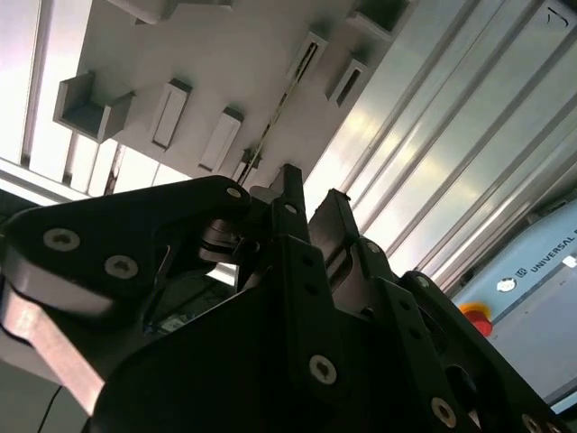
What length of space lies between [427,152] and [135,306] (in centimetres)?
29.5

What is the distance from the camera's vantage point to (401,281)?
12.1cm

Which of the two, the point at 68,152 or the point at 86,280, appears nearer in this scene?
the point at 86,280

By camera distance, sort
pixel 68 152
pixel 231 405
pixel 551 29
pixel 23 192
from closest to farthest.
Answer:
pixel 231 405 < pixel 551 29 < pixel 68 152 < pixel 23 192

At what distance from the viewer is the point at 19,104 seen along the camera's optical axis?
30.6 centimetres

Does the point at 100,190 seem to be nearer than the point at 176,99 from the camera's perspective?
No

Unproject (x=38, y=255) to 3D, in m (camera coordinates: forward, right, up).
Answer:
(0.065, -0.046, -0.008)

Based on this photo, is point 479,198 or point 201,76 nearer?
point 201,76

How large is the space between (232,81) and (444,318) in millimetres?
238

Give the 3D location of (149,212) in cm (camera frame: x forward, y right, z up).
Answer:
(8.9, -3.5, 0.0)

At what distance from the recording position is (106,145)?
0.324 m

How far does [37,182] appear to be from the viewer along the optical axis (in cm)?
34.6

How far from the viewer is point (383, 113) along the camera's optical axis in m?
0.296

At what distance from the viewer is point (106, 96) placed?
293 millimetres

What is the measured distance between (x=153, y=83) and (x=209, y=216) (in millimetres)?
227

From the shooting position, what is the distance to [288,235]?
9.8 cm

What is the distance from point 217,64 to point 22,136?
199 millimetres

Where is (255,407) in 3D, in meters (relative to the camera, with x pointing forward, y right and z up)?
(0.061, -0.005, -0.033)

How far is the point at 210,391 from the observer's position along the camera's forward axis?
6.0 cm

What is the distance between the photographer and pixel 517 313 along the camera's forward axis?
0.362 m

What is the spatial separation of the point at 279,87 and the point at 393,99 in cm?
9.3

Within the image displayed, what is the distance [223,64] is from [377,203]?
18.4 centimetres

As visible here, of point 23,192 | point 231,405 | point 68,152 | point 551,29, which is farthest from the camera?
point 23,192
